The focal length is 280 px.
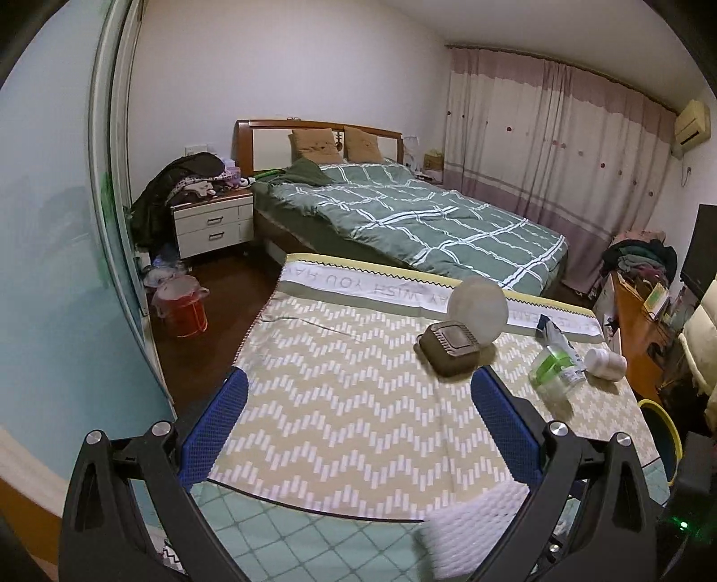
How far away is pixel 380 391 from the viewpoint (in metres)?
0.274

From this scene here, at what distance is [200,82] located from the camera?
132.1 centimetres

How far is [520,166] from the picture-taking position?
2.442 meters

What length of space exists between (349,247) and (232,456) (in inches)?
41.96

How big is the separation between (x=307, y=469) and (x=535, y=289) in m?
1.056

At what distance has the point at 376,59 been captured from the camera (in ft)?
6.772

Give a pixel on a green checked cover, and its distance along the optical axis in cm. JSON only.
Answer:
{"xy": [416, 218], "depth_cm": 135.4}

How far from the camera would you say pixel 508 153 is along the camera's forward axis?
249.7 cm

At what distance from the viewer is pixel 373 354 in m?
0.318

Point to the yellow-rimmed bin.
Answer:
(663, 429)

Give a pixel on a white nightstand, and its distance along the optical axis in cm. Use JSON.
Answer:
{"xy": [213, 226], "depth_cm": 163.6}

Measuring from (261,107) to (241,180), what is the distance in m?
0.670

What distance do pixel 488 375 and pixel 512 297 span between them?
1.344 feet

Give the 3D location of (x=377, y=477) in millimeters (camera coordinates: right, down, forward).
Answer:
(18, 153, 195)

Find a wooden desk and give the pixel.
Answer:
[641, 323]

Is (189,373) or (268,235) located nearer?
(189,373)

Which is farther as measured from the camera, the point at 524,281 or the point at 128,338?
the point at 524,281

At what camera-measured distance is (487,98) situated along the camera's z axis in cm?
238.3

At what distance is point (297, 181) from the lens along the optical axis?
5.626ft

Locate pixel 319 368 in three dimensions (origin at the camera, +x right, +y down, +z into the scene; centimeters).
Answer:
(-3.9, 7.9, 29.0)

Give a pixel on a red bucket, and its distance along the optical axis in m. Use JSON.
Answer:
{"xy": [183, 305], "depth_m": 1.098}

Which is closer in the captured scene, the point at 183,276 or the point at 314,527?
the point at 314,527
